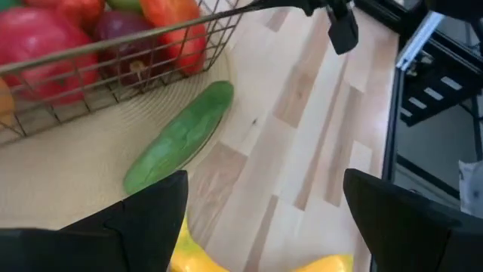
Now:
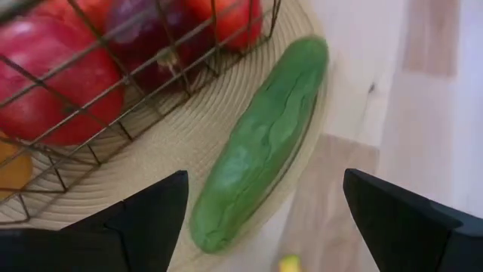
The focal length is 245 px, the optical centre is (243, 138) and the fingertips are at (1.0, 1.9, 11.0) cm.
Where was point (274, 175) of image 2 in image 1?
[184, 159]
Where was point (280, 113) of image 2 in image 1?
[196, 123]
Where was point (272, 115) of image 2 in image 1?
[191, 123]
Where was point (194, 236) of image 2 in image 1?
[126, 184]
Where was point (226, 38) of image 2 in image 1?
[181, 67]
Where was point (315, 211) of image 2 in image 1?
[203, 185]
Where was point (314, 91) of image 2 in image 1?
[220, 114]
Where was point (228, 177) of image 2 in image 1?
[156, 154]
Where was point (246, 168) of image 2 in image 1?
[168, 151]
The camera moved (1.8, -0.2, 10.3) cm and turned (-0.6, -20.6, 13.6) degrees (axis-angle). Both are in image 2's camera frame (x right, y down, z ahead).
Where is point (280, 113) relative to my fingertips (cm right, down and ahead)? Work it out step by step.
Match in image 1: (196, 123)
Lens distortion: small
With the camera's turn undone = (196, 123) rotated by (0.6, 20.6, -13.6) degrees = (282, 121)
Shift in y = 121 - 113 = 8 px, too small to triangulate
Depth ≈ 14.5 cm
Right of the camera = (x - centre x) · depth / focal length = (280 - 243) · 14.5 / 245 = 2.2 cm
Down from the camera = (y - centre y) · depth / focal length = (113 - 138) · 14.5 / 245 = -1.5 cm
Offset = (right, down, depth) - fingertips = (2.2, -1.5, 14.5) - (1.0, 1.9, 11.0) = (1.2, -3.4, 3.5) cm
Would closing now pinch that exact spot? no
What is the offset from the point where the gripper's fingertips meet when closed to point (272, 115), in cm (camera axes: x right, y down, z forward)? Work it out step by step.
Match in image 1: (191, 123)
Lens distortion: small
With the camera's turn undone = (191, 123) rotated by (0.6, 20.6, -13.6) degrees = (277, 123)
Shift in y = 123 - 115 = 8 px, too small to triangulate
Depth ≈ 14.6 cm
Right of the camera = (x - centre x) · depth / focal length = (272 - 243) · 14.6 / 245 = 1.7 cm
Down from the camera = (y - centre y) · depth / focal length = (115 - 138) · 14.6 / 245 = -1.4 cm
Offset = (right, down, depth) - fingertips = (1.7, -1.4, 14.6) - (1.0, 1.9, 11.0) = (0.7, -3.3, 3.6) cm
Would closing now pinch that exact spot? no
